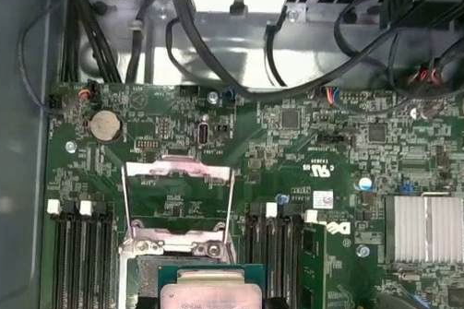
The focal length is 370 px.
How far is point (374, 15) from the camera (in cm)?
26.4
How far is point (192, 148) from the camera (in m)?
0.244
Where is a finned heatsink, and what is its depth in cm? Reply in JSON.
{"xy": [424, 228], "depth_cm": 22.5}
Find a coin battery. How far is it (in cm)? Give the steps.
Position in the image: (106, 124)
Edge pixels: (95, 113), (117, 139)
Size in the image = √((117 - 95)² + (139 - 113)²) = 34 px
Real size ≈ 2.3 cm
Distance from the camera = focal length · real size / size in the image = 370 · 2.3 / 34 = 25.0 cm
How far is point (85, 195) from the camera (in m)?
0.242
